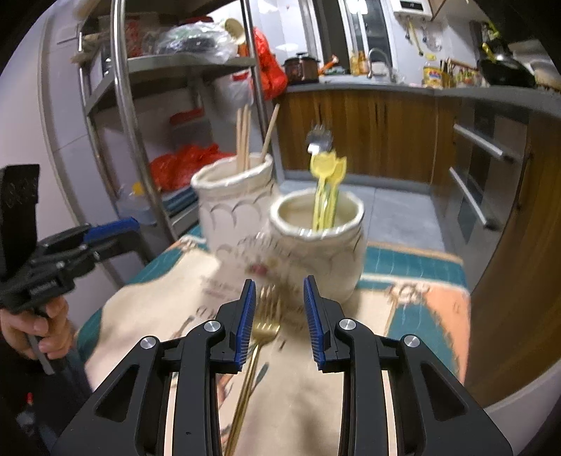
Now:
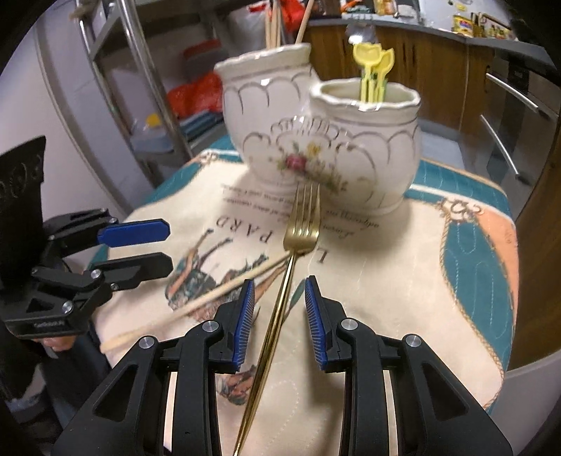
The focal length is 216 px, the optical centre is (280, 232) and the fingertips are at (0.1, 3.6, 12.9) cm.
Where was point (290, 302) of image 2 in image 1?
[255, 380]
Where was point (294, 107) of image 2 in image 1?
[256, 226]
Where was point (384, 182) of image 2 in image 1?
[330, 287]
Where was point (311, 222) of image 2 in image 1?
[273, 317]
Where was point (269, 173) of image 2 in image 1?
[238, 274]
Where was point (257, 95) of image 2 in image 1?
[226, 216]
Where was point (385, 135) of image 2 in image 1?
[329, 254]
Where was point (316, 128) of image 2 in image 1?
[273, 247]
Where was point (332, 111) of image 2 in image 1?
[285, 236]
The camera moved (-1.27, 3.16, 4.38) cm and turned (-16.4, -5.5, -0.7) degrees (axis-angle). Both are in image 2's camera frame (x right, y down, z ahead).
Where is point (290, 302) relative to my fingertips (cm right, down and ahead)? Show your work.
In image 1: (255, 380)
Lens distortion: too large to triangulate
Estimated depth ≈ 13.9 cm
Right of the camera ≈ 0.6 cm
Down from the camera ≈ 4.7 cm
Offset = (right, down, depth) − fingertips = (0.6, 4.7, 13.9) − (0.1, 3.6, 12.9) = (0.5, 1.1, 1.0) cm
Would the fingertips close on that exact spot? maybe
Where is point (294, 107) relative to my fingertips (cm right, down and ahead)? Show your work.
In image 1: (256, 226)
Lens distortion: too large to triangulate
Estimated depth ≈ 13.6 cm
Right of the camera ≈ 1.0 cm
Down from the camera ≈ -8.9 cm
Offset = (right, down, depth) − fingertips = (1.0, -8.9, 13.6) − (0.1, 3.6, 12.9) = (0.9, -12.5, 0.7) cm
Would the fingertips close on that exact spot? no
